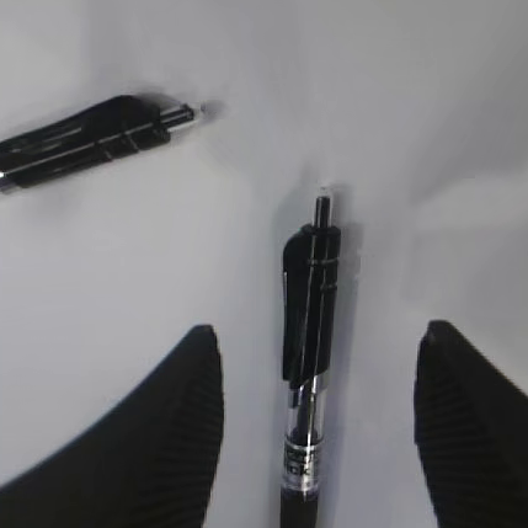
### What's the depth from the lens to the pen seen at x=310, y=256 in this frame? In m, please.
approximately 0.165 m

